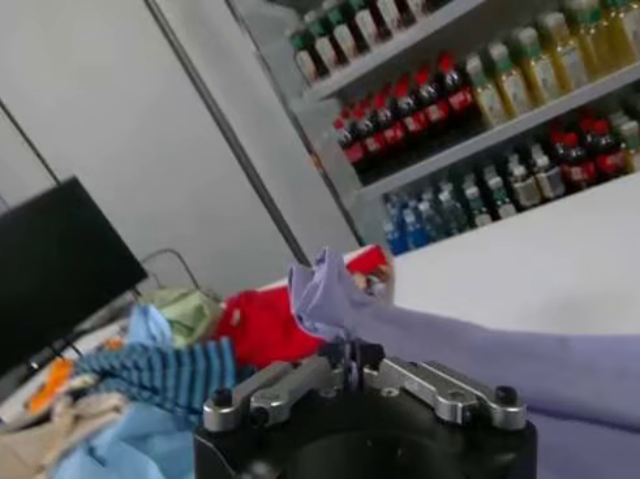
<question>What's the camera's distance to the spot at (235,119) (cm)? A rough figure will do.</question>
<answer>212</answer>
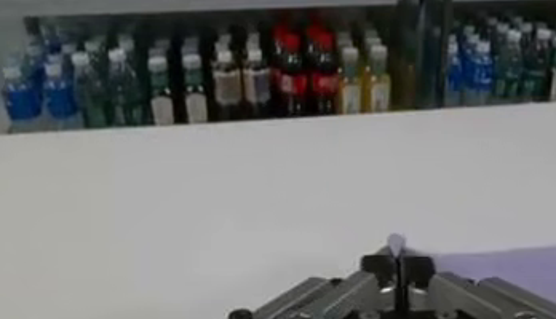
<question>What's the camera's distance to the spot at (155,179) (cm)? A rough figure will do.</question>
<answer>37</answer>
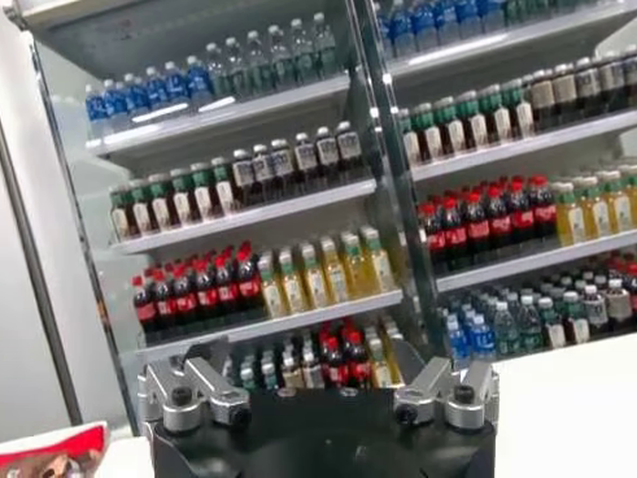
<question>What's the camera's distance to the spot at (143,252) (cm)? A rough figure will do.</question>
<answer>165</answer>
